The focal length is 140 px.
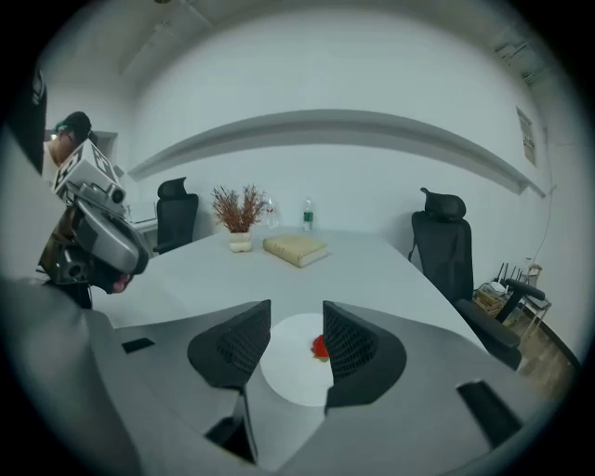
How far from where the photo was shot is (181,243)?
80.9 cm

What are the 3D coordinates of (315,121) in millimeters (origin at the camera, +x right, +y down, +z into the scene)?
(112, -747, 760)

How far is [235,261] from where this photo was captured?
46.9 cm

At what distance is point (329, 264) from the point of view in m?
0.470

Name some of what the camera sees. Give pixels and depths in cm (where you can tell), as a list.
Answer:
- plate (284,377)
- strawberry (320,348): 16.9 cm

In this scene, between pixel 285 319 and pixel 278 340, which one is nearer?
pixel 278 340

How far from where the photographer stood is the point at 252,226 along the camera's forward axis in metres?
1.004

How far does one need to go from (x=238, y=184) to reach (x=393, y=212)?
1.144 meters

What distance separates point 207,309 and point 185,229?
1034 millimetres

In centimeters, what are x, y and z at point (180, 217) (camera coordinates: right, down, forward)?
(-97.5, -15.8, 96.1)

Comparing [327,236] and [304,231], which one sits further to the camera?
[304,231]

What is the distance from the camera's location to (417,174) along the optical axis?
73.0 cm

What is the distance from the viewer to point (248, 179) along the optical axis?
3.207 ft

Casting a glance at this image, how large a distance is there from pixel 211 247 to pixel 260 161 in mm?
695

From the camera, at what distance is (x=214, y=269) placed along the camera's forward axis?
1.344 feet

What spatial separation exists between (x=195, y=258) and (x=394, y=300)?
2.147ft

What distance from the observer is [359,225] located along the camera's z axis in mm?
906
